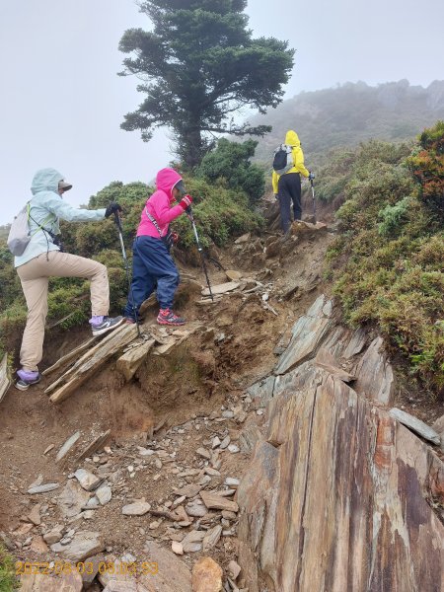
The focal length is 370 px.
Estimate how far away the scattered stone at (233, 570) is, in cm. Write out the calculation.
Edge pixels: (234, 560), (234, 581)
Actual span ≈ 22.2 cm
Apparent span = 581 − 560 = 21 px
Distance from the camera = focal length × actual span ÷ apparent span = 370 × 22.2 ÷ 21 = 391.1 cm
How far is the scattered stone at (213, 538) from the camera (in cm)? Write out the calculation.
Edge pixels: (219, 525), (204, 552)
Actual span ≈ 36.1 cm
Apparent span = √((219 − 204)² + (552 − 525)²) = 31 px
Distance from the camera = focal length × actual span ÷ apparent span = 370 × 36.1 ÷ 31 = 430.9 cm
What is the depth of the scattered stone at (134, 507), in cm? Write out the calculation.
Edge pixels: (122, 514), (149, 504)
Actual span ≈ 37.3 cm
Apparent span = √((149 − 122)² + (514 − 504)²) = 29 px
Distance from the camera = focal length × actual span ÷ apparent span = 370 × 37.3 ÷ 29 = 475.9 cm
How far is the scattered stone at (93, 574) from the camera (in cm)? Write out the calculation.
Edge pixels: (98, 554), (83, 589)
Actual span ≈ 39.5 cm
Apparent span = √((98 − 83)² + (589 − 554)²) = 38 px
Distance from the camera = focal length × actual span ÷ apparent span = 370 × 39.5 ÷ 38 = 384.6 cm
